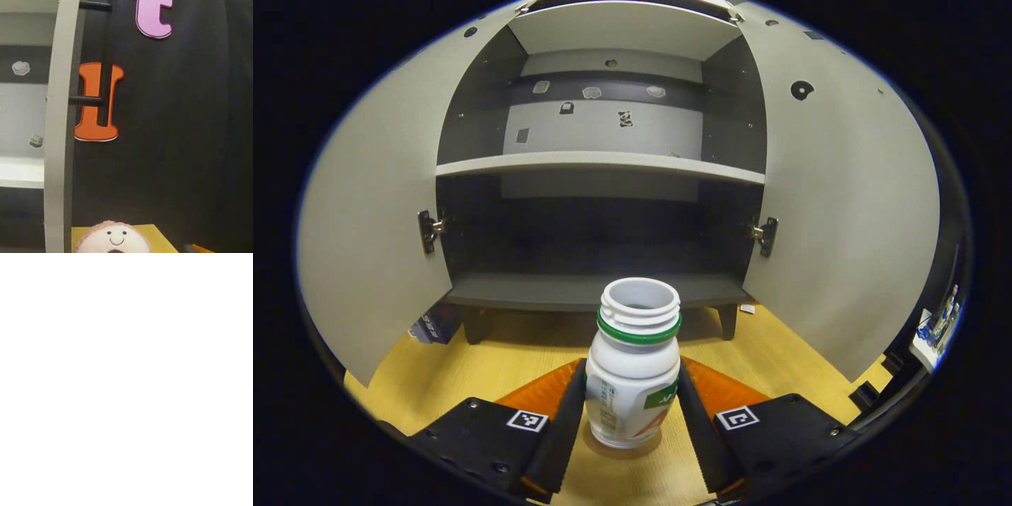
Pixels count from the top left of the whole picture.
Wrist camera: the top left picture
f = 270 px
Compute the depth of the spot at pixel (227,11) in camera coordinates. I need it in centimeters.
That's 113.6cm.
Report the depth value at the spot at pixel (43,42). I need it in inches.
28.8in, roughly.
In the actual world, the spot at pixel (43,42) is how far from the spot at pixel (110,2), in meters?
approx 0.579m
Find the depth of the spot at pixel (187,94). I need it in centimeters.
Estimated at 107.2cm.
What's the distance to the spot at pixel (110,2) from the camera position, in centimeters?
The depth is 22.6cm.
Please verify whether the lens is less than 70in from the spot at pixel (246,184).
Yes
